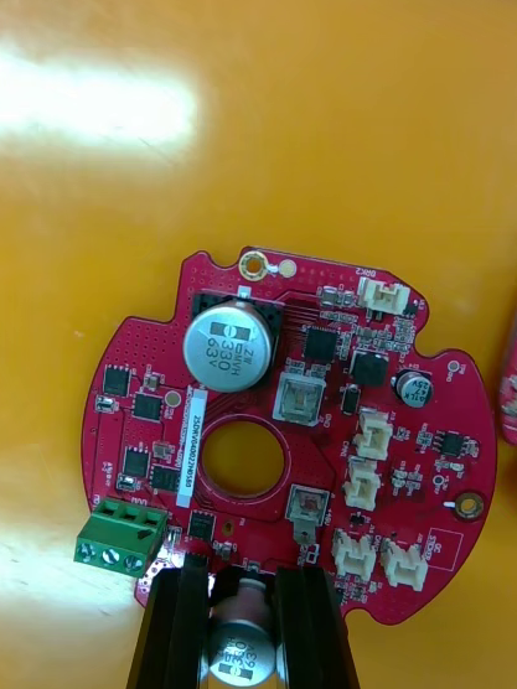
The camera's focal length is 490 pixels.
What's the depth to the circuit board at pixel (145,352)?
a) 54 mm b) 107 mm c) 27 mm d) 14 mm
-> b) 107 mm
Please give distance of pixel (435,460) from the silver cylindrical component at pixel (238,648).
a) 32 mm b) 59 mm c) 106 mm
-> b) 59 mm
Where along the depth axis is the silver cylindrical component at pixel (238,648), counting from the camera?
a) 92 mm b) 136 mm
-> a) 92 mm
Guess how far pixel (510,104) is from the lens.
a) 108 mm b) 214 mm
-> a) 108 mm
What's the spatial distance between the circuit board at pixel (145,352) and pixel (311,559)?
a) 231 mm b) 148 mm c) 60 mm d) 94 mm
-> c) 60 mm
